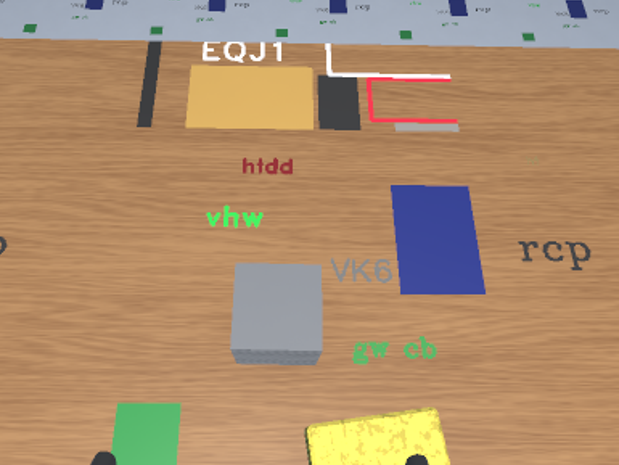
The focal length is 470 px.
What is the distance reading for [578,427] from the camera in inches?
10.39

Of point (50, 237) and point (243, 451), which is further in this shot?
point (50, 237)

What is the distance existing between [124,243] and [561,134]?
0.309m

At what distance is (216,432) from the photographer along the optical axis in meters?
0.248

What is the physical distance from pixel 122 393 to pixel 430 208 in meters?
0.219

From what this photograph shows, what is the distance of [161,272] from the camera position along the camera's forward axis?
0.931ft

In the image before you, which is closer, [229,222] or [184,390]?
[184,390]

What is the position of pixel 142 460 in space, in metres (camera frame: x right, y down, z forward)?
(-0.089, 0.121, 0.239)

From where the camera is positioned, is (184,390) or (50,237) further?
(50,237)

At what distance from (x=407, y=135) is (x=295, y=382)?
186 millimetres

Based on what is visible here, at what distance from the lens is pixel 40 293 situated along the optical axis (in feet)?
0.895

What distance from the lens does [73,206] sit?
298 millimetres

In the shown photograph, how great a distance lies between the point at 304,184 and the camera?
317 mm

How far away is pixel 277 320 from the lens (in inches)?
9.10

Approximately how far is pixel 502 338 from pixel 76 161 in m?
0.293

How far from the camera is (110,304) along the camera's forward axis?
0.273 metres

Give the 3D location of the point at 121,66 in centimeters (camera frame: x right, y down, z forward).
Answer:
(-13.9, -12.2, 34.8)
